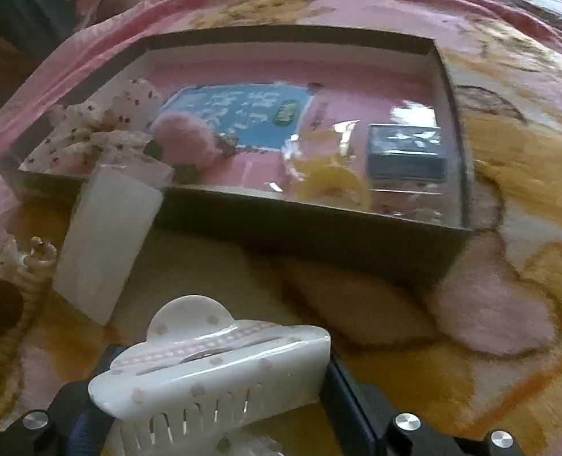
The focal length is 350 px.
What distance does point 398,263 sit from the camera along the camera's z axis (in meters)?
0.143

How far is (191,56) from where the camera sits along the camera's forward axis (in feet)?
1.074

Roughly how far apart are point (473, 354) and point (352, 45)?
0.264m

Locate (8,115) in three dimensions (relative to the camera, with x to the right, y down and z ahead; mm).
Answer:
(-355, -166, 349)

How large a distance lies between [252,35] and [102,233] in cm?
25.3

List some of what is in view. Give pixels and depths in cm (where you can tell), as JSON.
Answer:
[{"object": "dotted fabric bow", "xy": [94, 135], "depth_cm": 21.1}, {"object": "yellow ring", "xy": [330, 180]}, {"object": "small blue case", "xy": [407, 152], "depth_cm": 16.7}]

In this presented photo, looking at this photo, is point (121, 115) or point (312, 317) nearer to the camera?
point (312, 317)

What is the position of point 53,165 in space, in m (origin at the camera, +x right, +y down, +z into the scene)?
(-0.146, -0.045, 0.192)

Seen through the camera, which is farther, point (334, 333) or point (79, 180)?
point (79, 180)

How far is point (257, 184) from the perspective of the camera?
0.645 feet

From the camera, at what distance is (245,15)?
430 millimetres

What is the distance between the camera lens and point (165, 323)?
10.6 centimetres

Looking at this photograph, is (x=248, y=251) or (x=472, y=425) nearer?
(x=472, y=425)

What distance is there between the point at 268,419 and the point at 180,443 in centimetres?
3.8

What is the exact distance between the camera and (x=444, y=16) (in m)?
0.400

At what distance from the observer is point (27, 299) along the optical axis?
0.142m

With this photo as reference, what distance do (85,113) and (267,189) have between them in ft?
0.500

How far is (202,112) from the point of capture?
0.826 feet
